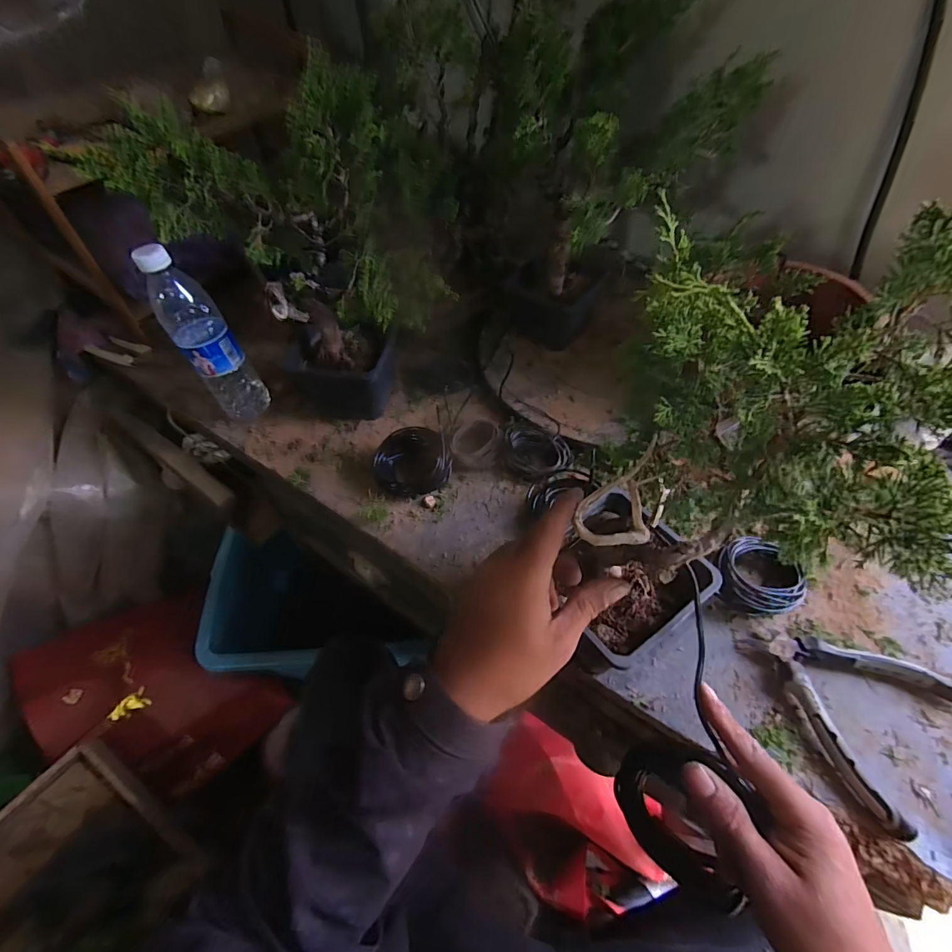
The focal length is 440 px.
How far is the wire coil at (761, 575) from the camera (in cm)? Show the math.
Opposite edges: (722, 577), (806, 578)
True span ~ 7.7 cm
Span in pixels = sqrt((806 - 722)**2 + (578 - 577)**2) = 84 px
Depth = focal length * true span / span in pixels = 440 * 7.7 / 84 = 40.3 cm
